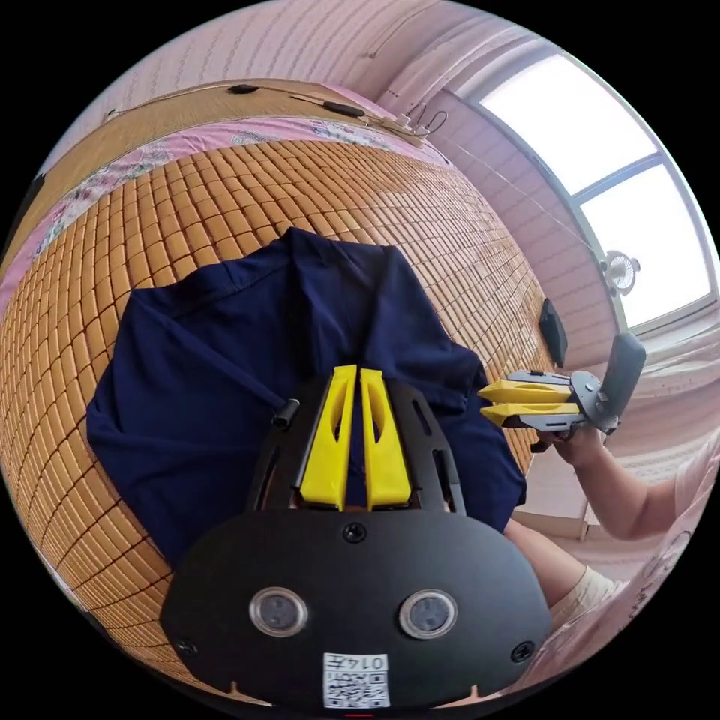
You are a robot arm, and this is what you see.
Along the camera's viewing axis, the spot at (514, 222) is 34.8 inches out.
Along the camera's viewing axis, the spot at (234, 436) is 5.2 inches out.
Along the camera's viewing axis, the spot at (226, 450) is 5.0 inches out.
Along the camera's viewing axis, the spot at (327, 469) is 2.6 inches out.
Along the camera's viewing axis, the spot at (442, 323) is 10.5 inches out.
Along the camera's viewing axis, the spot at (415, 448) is 2.9 inches out.
